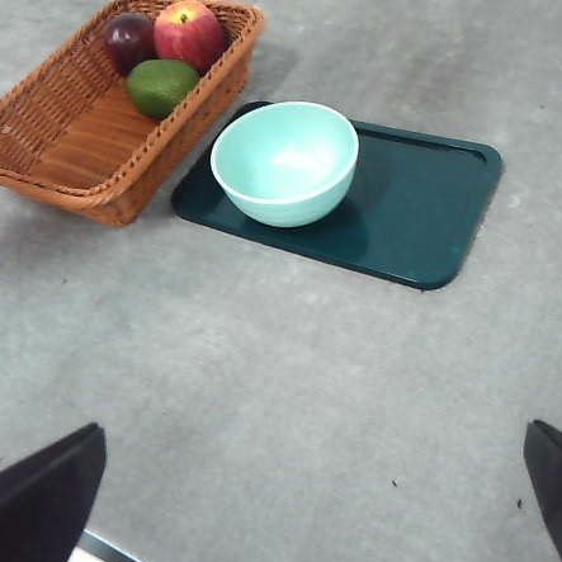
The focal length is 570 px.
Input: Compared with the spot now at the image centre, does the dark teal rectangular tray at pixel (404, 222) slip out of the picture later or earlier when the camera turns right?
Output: later
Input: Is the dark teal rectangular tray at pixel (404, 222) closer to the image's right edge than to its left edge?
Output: yes
